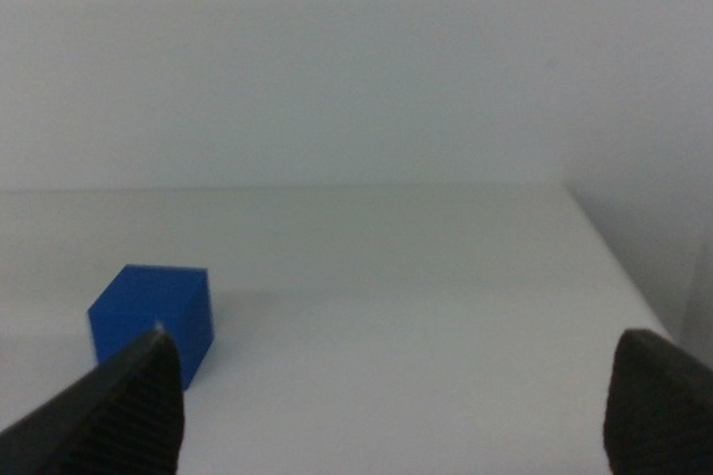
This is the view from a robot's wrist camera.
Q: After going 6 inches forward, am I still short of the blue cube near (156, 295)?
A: Yes.
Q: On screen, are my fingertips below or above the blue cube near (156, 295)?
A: Below.
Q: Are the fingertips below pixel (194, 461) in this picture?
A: No.
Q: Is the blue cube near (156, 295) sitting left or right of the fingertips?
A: Left.
